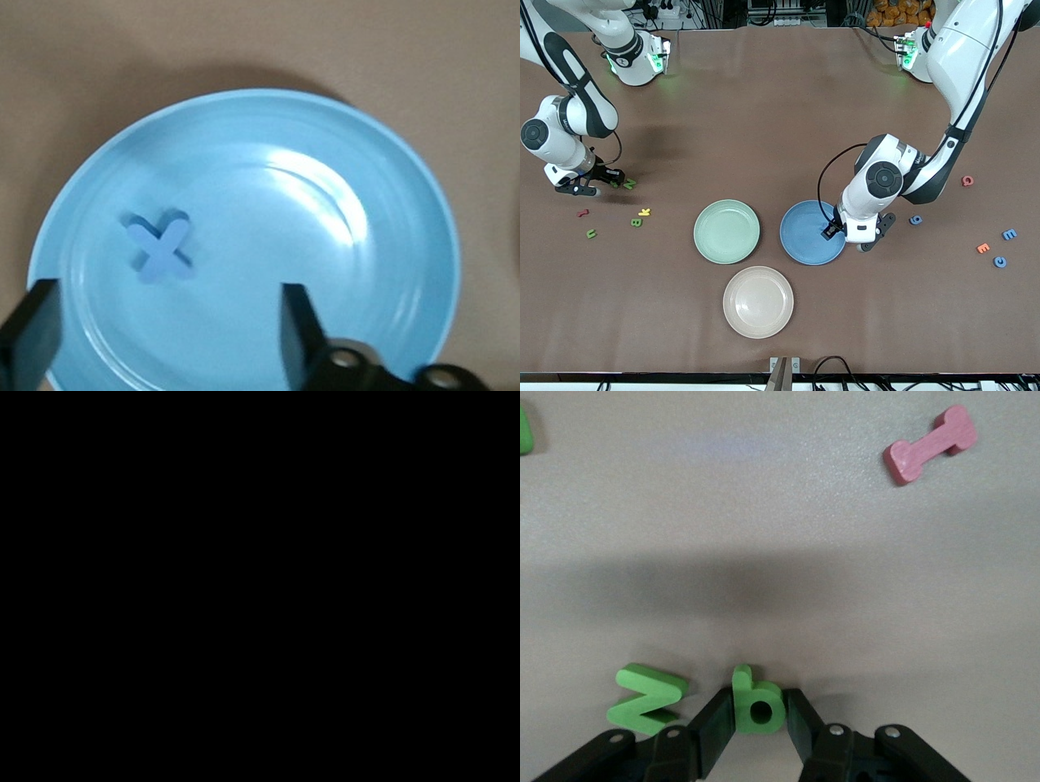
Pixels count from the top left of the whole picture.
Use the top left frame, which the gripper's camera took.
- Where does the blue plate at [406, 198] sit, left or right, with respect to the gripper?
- right
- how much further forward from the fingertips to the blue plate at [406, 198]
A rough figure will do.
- approx. 7cm
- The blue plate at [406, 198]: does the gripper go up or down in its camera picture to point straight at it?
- up
